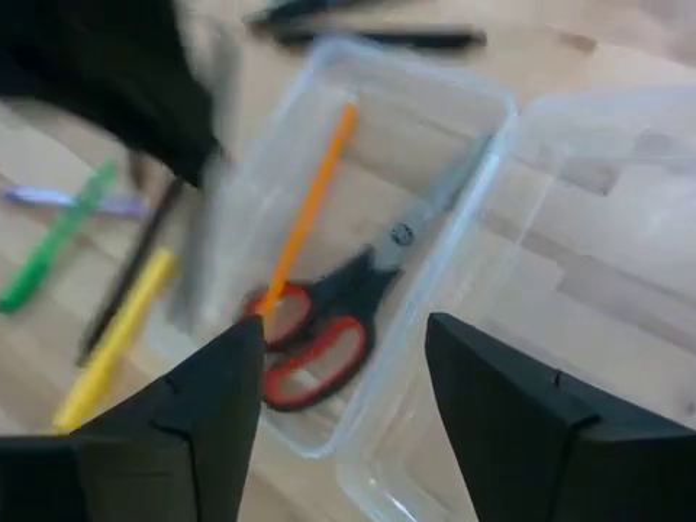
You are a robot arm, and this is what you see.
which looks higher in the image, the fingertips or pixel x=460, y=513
the fingertips
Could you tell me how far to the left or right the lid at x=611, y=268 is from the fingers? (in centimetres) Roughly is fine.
right by 14 cm
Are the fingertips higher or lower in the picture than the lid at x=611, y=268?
lower
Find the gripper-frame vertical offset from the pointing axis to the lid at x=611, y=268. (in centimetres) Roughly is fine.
down by 3 cm
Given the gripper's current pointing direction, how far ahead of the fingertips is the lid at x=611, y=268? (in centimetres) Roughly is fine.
approximately 12 cm
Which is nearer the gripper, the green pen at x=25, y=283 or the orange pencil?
the orange pencil
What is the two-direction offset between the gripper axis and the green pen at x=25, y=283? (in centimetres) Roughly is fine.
left by 21 cm, then down by 7 cm
